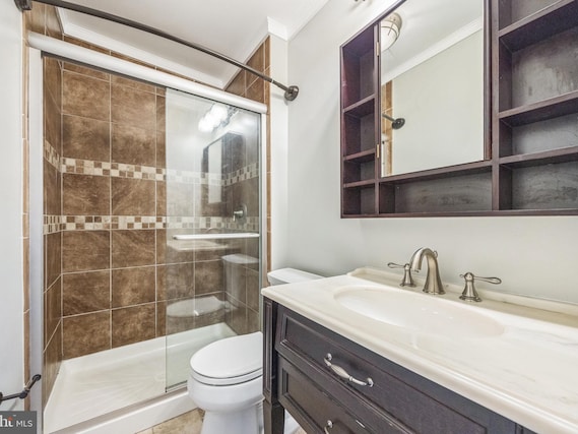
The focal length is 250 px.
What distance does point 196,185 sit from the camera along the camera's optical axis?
182cm

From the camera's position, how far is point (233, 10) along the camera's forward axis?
62.0 inches

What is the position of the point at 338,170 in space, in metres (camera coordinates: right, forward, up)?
(0.27, 1.33, 0.25)

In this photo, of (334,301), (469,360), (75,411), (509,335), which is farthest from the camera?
(75,411)

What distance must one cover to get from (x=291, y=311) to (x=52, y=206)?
5.34 feet

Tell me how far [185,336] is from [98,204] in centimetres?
116

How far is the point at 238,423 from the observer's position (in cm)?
115

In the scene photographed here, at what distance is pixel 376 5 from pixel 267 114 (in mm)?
840

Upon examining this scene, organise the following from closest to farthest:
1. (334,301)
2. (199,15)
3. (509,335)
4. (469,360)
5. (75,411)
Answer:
(469,360)
(509,335)
(334,301)
(75,411)
(199,15)

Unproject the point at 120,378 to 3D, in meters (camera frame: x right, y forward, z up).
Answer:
(-1.11, 1.66, -1.06)

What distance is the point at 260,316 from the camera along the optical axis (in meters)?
1.75

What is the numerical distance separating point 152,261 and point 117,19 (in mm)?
1574

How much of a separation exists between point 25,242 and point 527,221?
5.69 feet

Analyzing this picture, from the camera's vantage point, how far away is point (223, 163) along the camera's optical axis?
1.88 m

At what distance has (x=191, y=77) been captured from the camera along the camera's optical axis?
2.20 meters

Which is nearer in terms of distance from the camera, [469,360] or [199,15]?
[469,360]

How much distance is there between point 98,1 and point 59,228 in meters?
1.42

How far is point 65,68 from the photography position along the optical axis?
1.74 meters

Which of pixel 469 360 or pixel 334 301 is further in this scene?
pixel 334 301

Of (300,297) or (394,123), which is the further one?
(394,123)

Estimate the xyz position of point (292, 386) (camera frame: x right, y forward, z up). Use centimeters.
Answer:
(1, 78, -53)

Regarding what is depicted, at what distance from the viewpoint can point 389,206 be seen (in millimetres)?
1074

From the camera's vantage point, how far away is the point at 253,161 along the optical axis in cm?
181
